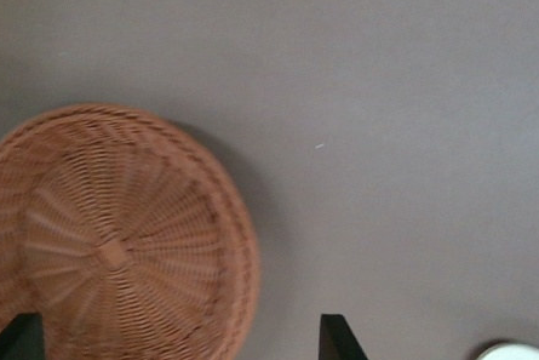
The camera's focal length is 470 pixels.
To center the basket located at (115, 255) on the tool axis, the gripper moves 9 cm to the left and 8 cm down.
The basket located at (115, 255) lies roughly 32 cm from the fingertips.
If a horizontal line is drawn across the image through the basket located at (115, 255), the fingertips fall below it.
